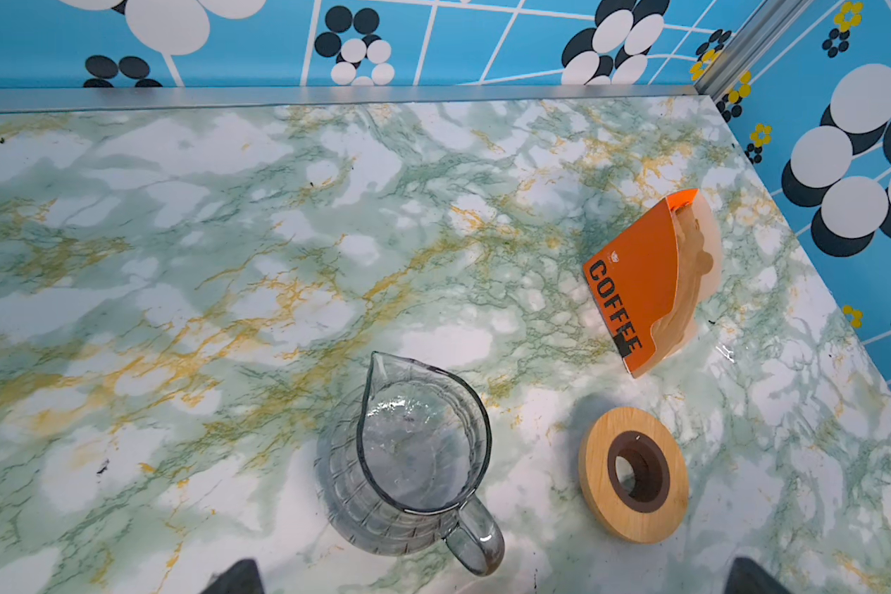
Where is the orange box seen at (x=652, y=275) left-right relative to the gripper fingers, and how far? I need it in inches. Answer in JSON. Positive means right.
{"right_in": 5.7}
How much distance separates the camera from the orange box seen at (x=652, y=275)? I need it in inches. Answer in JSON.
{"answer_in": 16.3}
